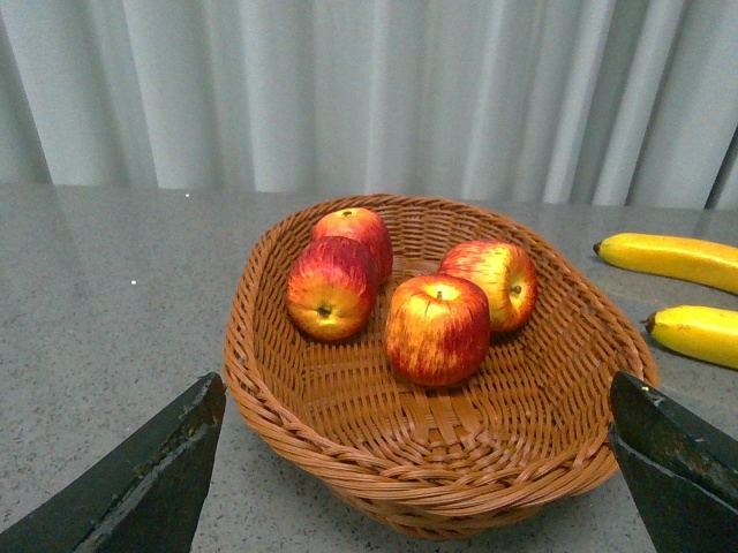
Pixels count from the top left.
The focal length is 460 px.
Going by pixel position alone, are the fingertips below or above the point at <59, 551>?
In the image, the fingertips are above the point at <59, 551>.
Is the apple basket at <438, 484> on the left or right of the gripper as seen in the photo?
Looks like right.
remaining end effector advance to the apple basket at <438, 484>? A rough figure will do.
Close to 0.04 meters.
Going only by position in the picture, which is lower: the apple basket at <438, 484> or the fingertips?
The apple basket at <438, 484> is lower in the picture.
